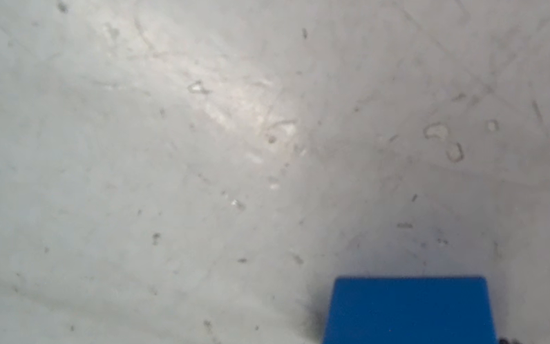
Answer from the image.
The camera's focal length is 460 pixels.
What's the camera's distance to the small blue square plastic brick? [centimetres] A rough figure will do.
8 centimeters.
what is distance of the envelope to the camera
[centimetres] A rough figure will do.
I can't find the envelope in this picture.
